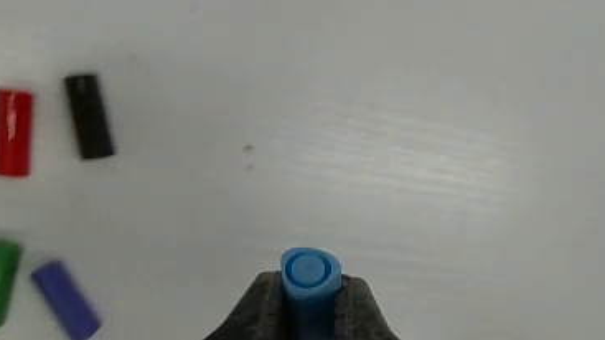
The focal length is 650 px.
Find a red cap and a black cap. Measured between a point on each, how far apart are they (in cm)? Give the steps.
Red cap: pixel (14, 104), depth ≈ 21.8 cm
Black cap: pixel (83, 85), depth ≈ 22.4 cm
Difference in the image plane ≈ 2.3 cm
Depth difference = 22.4 - 21.8 = 0.6 cm
Total distance = √(difference in the image plane² + depth difference²) = √(2.3² + 0.6²) = 2.4 cm
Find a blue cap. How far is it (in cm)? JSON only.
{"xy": [310, 273], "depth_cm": 12.7}
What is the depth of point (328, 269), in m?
0.13
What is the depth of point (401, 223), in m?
0.28
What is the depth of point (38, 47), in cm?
22.4
